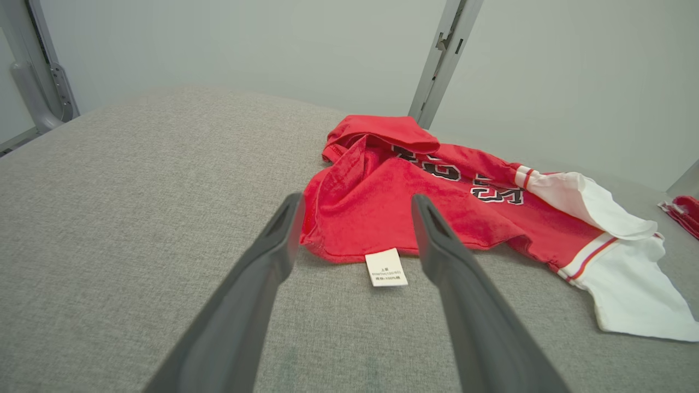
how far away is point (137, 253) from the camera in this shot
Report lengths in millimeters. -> I'd estimate 179 mm.
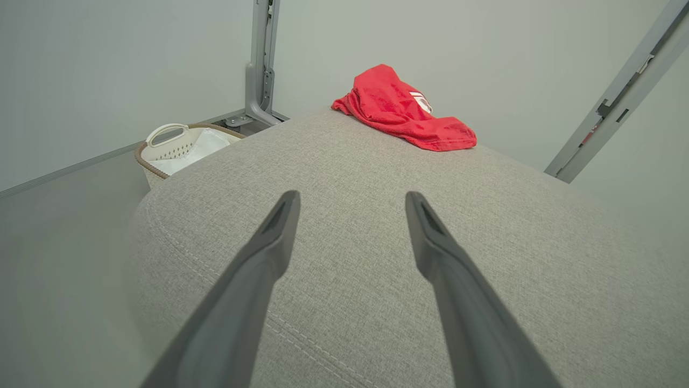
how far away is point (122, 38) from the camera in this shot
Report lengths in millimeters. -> I'd estimate 557 mm.
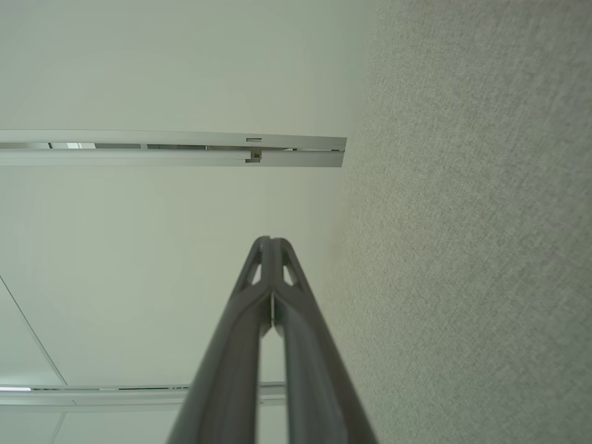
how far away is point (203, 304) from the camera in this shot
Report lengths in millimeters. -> I'd estimate 958 mm.
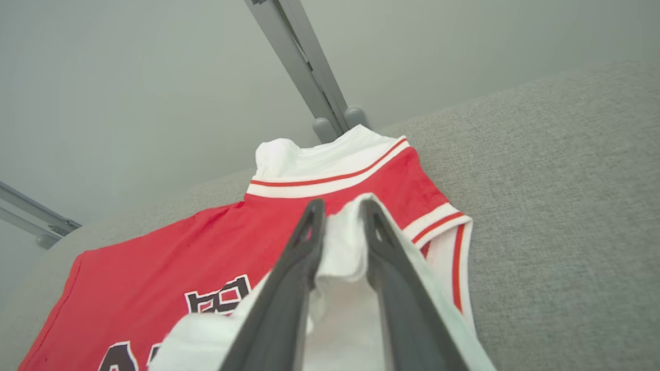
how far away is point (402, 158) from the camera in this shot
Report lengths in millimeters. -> I'd estimate 201 mm.
